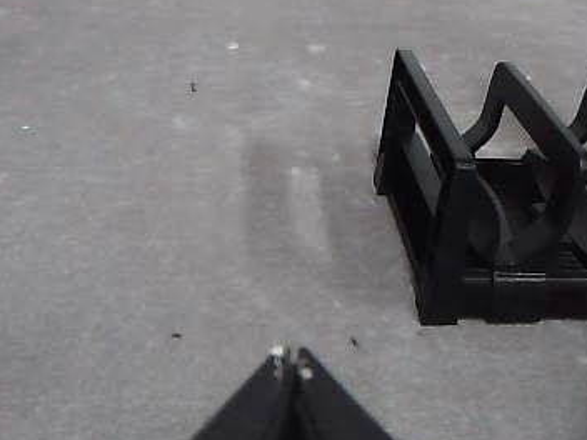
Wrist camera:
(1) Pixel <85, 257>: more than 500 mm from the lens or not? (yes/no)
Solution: no
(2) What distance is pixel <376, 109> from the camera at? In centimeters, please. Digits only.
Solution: 49.3
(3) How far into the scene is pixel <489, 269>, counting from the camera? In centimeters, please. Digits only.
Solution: 31.9
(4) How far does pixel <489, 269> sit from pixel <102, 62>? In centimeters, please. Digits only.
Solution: 32.3
